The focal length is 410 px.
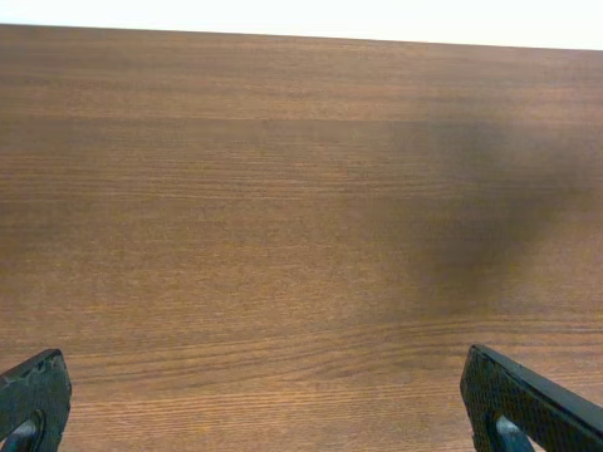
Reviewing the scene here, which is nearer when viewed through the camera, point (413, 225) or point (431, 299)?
point (431, 299)

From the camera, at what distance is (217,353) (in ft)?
1.05

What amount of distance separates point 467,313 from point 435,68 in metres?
0.33

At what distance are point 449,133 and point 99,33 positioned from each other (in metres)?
0.43

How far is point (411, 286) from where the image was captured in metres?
0.38

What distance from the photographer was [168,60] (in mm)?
469

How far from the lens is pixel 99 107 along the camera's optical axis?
1.375 ft

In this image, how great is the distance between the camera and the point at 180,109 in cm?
43.6

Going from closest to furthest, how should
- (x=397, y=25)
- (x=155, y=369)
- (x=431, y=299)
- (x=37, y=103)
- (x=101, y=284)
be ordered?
(x=155, y=369)
(x=101, y=284)
(x=431, y=299)
(x=37, y=103)
(x=397, y=25)

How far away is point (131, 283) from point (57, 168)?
0.472 ft

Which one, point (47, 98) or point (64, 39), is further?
point (64, 39)

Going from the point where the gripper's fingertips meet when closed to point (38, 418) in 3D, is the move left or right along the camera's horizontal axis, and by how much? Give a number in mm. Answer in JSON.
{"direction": "left", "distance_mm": 46}

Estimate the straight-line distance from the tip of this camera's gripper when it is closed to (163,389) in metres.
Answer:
0.24

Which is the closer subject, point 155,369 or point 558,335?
point 155,369

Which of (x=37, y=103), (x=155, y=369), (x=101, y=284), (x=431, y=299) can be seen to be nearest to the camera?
(x=155, y=369)

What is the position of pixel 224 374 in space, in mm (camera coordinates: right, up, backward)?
(-60, -115, -312)

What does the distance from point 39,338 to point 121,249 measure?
0.09 meters

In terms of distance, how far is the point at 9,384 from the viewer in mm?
71

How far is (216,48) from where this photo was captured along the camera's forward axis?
492 mm

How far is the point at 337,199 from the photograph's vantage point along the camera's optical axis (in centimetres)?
41.3

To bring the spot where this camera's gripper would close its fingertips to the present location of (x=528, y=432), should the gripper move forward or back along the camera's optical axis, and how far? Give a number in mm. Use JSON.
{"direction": "back", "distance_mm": 19}

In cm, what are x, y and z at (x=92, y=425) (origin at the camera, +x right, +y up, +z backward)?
(-14.9, -14.2, -27.8)

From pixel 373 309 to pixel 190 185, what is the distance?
0.679 ft

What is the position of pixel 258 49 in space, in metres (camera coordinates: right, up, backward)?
(-0.055, 0.220, -0.505)

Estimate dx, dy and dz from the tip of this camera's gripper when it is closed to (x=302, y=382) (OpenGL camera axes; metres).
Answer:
(0.008, -0.089, -0.225)

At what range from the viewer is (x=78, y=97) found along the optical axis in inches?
16.57

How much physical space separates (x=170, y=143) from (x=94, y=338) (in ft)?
0.67
